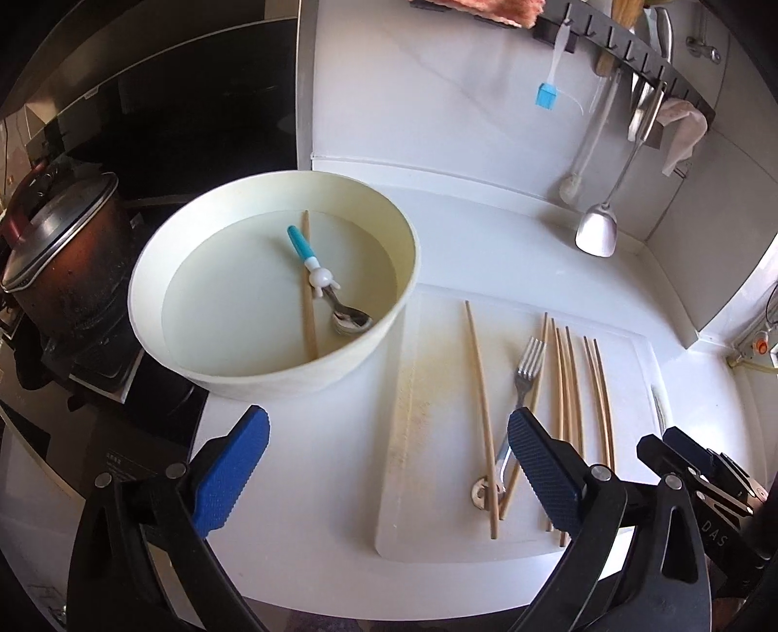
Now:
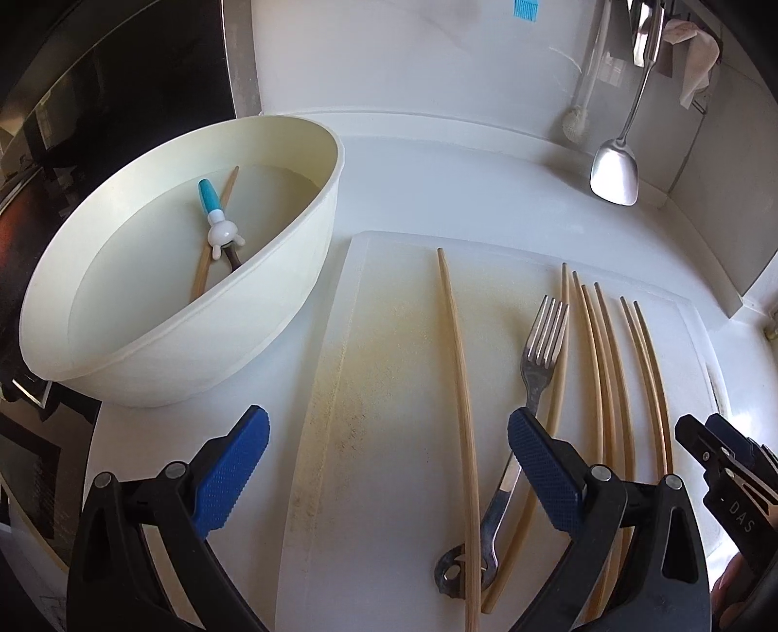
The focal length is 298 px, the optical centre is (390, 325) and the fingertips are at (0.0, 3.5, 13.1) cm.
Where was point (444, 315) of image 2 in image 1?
[471, 347]
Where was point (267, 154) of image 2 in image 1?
[335, 206]
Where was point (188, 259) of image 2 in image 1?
[289, 292]
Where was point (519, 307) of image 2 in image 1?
[515, 343]
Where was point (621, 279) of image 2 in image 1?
[587, 322]
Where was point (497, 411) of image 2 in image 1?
[500, 403]
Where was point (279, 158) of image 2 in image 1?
[347, 213]
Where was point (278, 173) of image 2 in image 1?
[346, 225]
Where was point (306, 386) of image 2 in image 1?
[391, 386]
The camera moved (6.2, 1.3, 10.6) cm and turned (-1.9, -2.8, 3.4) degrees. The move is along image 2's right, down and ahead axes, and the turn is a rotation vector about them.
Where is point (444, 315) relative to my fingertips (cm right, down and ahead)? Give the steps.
In image 1: (471, 347)
Lens distortion: small
Corrected for the turn = (471, 347) rotated by (1.9, 2.8, -3.4) degrees = (488, 332)
Shift in x = 488 − 444 = 44 px
Pixels from centre = 488 − 390 = 98 px
Depth = (focal length × move right − pixels from centre × move ahead) ÷ shift = (298 × 6.2 − 98 × 10.6) ÷ 44 = (1847.6 − 1038.8) ÷ 44 = 808.8 ÷ 44 = 18.4 cm
Right of the camera = (x − centre x) × depth ÷ focal length = (444 − 390) × 18.4 ÷ 298 = 3.3 cm
Down from the camera = (y − centre y) × depth ÷ focal length = (315 − 325) × 18.4 ÷ 298 = -0.6 cm
From the fingertips = (right, down, depth) − fingertips = (3.3, -0.6, 18.4) − (0.0, 3.5, 13.1) = (3.3, -4.1, 5.3) cm
Between the fingers? no
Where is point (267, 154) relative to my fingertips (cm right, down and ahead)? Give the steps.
In image 1: (335, 206)
Lens distortion: too large to triangulate
Estimated depth ≈ 24.3 cm
Right of the camera ≈ -12.2 cm
Down from the camera ≈ -17.0 cm
From the fingertips = (right, down, depth) − fingertips = (-12.2, -17.0, 24.3) − (0.0, 3.5, 13.1) = (-12.2, -20.5, 11.2) cm
Between the fingers? no
